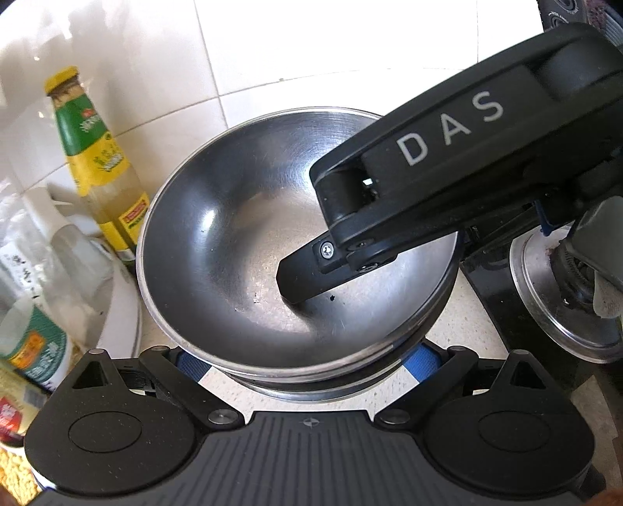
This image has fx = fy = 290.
Is the surface at [138, 300] nearer to the camera than the surface at [469, 426], or the other way round?
the surface at [469, 426]
How far off is the surface at [92, 430] from whoever took this picture?
4.3 cm
Could you estimate how far the surface at [242, 49] is from the camera?
26.5 cm
Estimate, in the real 3D scene, the distance from the surface at [469, 426] to the surface at [112, 133].
44.0 cm
Camera-to-surface at [518, 343] range?
19.7 cm
